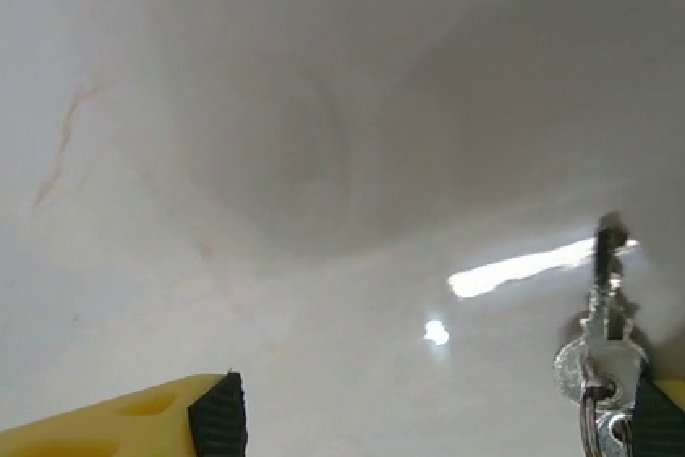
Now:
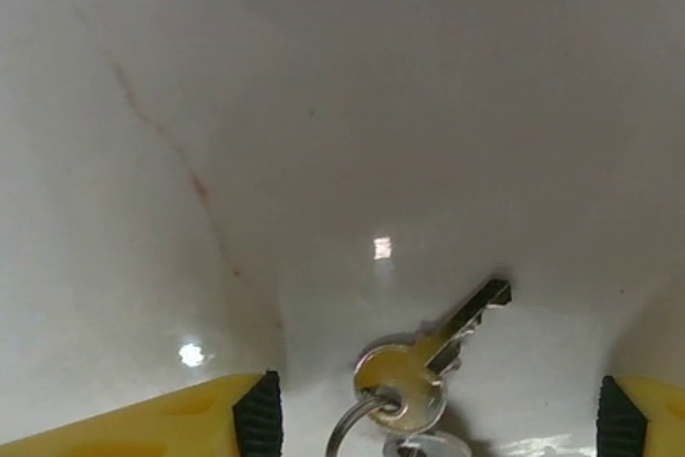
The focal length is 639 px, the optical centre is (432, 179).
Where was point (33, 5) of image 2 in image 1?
[97, 134]
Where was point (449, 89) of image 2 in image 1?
[336, 187]
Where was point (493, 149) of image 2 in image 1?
[377, 231]
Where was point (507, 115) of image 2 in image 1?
[379, 207]
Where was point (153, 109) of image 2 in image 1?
[169, 198]
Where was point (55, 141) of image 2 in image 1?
[126, 217]
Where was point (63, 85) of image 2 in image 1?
[122, 182]
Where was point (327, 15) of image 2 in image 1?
[249, 137]
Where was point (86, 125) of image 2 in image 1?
[138, 207]
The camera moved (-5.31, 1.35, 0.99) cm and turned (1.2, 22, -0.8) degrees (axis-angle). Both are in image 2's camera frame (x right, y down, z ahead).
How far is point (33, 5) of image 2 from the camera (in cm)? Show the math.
In image 1: (97, 134)
Lens distortion: small
With the camera's turn undone = (97, 134) rotated by (-1.2, -22, 0.8) degrees = (-318, 125)
Disparity in x = -318 − 33 = -351 px
Pixels from centre = -318 − 432 = -750 px
Depth = (focal length × move right − pixels from centre × move ahead) ÷ disparity = (639 × (-5.31) − (-750) × 0.99) ÷ (-351) = (-3393.09 − (-742.5)) ÷ (-351) = -2650.59 ÷ (-351) = 7.6 cm
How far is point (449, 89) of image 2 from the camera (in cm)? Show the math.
In image 1: (336, 187)
Lens distortion: small
With the camera's turn undone = (336, 187) rotated by (-1.2, -22, 0.8) degrees = (55, 199)
Disparity in x = 55 − 449 = -394 px
Pixels from centre = 55 − 432 = -377 px
Depth = (focal length × move right − pixels from centre × move ahead) ÷ disparity = (639 × (-5.31) − (-377) × 0.99) ÷ (-394) = (-3393.09 − (-373.23)) ÷ (-394) = -3019.86 ÷ (-394) = 7.7 cm
